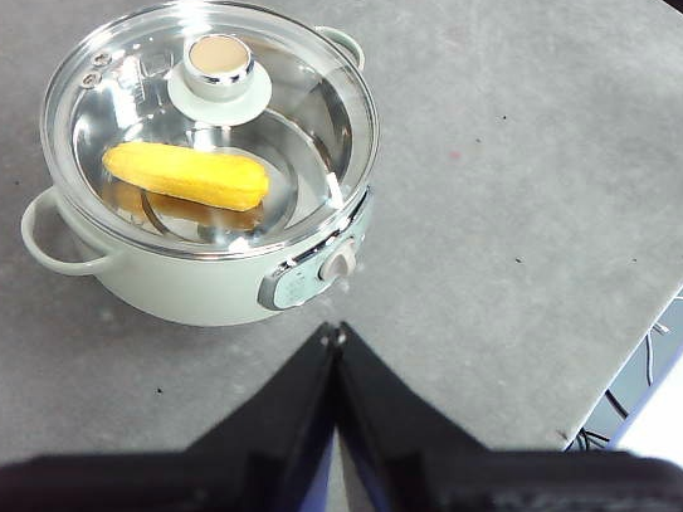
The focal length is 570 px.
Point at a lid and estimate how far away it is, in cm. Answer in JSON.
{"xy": [219, 77], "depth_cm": 36.7}
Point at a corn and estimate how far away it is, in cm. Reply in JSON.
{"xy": [230, 181], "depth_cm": 44.9}
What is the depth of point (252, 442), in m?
0.080
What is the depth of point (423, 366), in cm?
48.7
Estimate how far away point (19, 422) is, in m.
0.426
